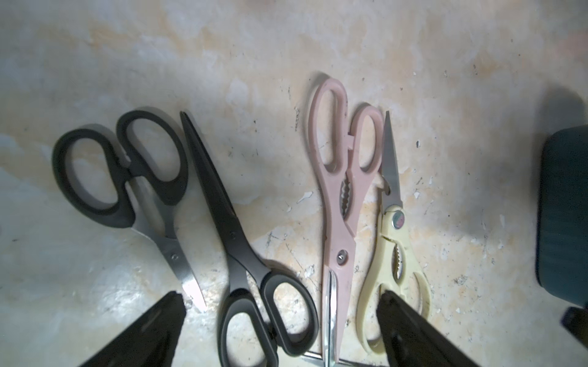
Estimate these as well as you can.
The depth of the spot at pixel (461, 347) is 9.1 inches.
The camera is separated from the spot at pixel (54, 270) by 4.1 inches.
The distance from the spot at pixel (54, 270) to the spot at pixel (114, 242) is 1.1 inches.
